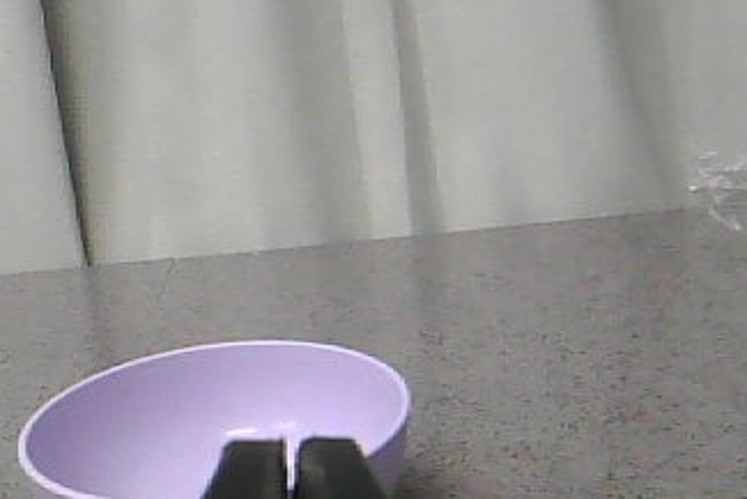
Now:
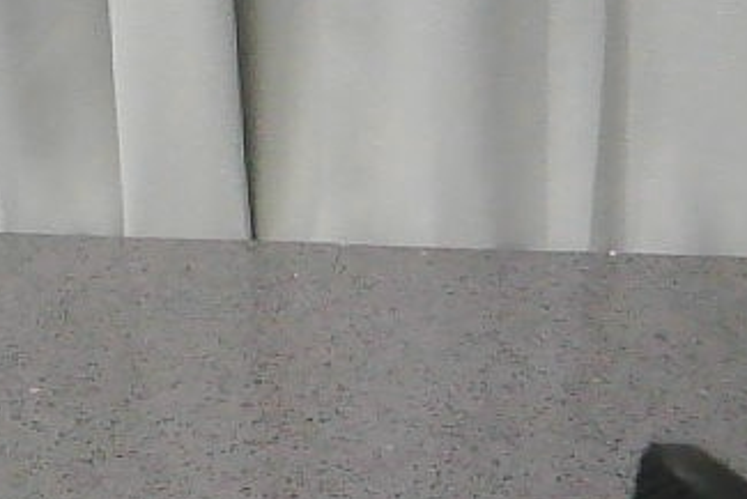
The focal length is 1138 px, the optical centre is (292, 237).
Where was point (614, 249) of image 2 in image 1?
[436, 230]
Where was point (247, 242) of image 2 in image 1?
[82, 266]
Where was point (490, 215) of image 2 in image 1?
[315, 210]
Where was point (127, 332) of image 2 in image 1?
out of view
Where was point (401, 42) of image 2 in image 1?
[209, 53]
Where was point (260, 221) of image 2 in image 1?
[93, 248]
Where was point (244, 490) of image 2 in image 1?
hidden
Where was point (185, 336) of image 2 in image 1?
[15, 332]
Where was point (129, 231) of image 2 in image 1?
out of view
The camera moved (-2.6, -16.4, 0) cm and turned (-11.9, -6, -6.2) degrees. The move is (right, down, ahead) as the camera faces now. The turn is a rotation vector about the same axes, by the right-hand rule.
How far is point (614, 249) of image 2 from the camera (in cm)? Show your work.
Match in image 1: (436, 230)
Lens distortion: small
With the camera's turn undone = (436, 230) rotated by (11.9, 6, 6.2) degrees = (577, 11)
Parallax in y = 11 - 249 = -238 px
Pixels from centre = 11 - 237 = -226 px
Depth = (focal length * move down - pixels from centre * move ahead) / parallax = (1138 * (-16.4) - (-226) * 0) / (-238) = (-18663.2 - 0) / (-238) = -18663.2 / (-238) = 78.4 cm
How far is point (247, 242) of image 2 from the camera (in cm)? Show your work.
Match in image 1: (82, 266)
Lens distortion: small
With the camera's turn undone = (82, 266) rotated by (11.9, 6, 6.2) degrees = (212, 12)
Parallax in y = 12 - 242 = -230 px
Pixels from centre = 12 - 237 = -225 px
Depth = (focal length * move down - pixels from centre * move ahead) / parallax = (1138 * (-16.4) - (-225) * 0) / (-230) = (-18663.2 - 0) / (-230) = -18663.2 / (-230) = 81.1 cm
